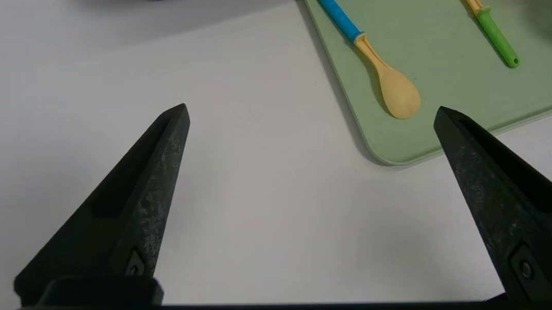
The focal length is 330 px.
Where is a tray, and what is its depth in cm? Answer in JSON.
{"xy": [425, 37], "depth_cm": 39.0}
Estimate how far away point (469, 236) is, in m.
0.32
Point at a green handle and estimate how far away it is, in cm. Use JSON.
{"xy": [492, 31], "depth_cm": 38.8}
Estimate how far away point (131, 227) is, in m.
0.07
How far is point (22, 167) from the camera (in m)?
0.32
